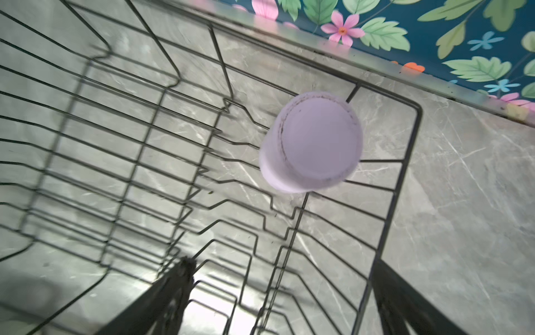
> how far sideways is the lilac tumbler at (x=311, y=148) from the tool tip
To be in line with the lilac tumbler at (x=311, y=148), the fingertips should slide 2.1 cm to the right.
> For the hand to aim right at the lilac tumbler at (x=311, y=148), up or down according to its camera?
In the camera picture, the vertical way to aim at the lilac tumbler at (x=311, y=148) is up.
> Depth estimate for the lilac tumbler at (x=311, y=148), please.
The scene depth at the lilac tumbler at (x=311, y=148) is 12.0 cm.
